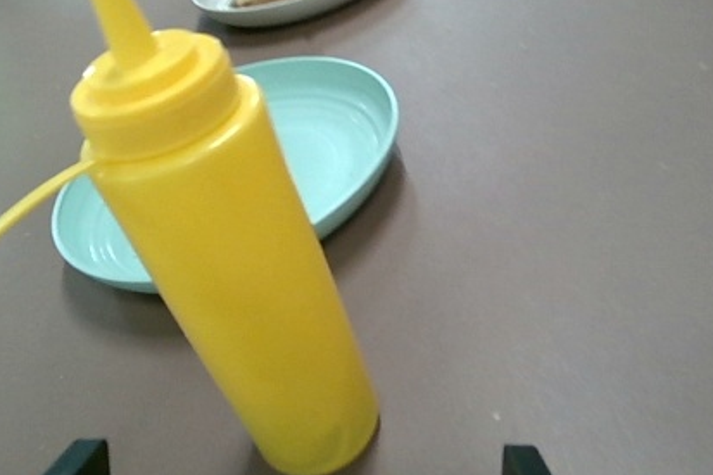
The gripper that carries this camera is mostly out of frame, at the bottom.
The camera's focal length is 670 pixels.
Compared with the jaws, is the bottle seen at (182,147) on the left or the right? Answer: left
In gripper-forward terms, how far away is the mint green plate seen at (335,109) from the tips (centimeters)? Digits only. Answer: 25.2
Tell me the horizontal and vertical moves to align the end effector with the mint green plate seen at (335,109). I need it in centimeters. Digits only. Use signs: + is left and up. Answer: (-0.1, +9.5)
